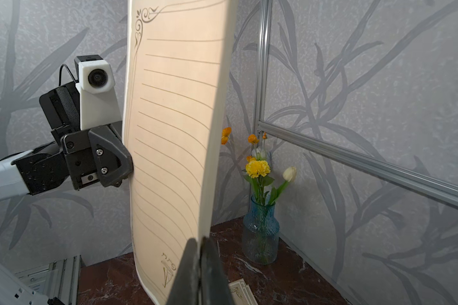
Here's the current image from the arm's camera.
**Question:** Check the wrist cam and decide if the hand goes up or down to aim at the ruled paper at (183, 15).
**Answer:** up

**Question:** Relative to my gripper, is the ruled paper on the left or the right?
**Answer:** left

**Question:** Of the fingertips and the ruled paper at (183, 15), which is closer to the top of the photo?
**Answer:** the ruled paper at (183, 15)

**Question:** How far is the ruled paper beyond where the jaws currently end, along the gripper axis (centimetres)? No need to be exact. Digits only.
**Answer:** 8

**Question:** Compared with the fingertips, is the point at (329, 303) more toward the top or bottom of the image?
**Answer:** bottom

